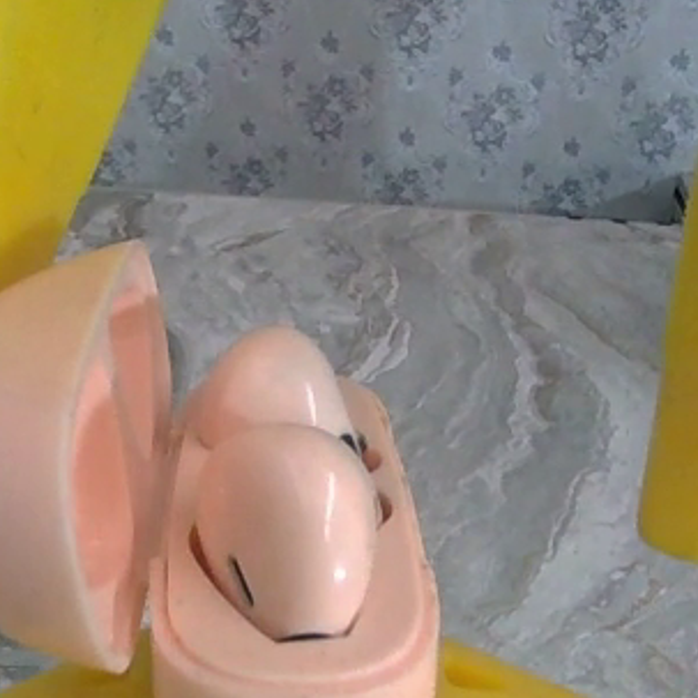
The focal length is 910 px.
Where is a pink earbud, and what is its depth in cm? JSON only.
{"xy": [289, 501], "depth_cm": 5.8}
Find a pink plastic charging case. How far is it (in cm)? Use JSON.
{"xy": [54, 478], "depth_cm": 5.3}
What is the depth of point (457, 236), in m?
0.56
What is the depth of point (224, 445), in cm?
6.4
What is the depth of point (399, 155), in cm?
65.8
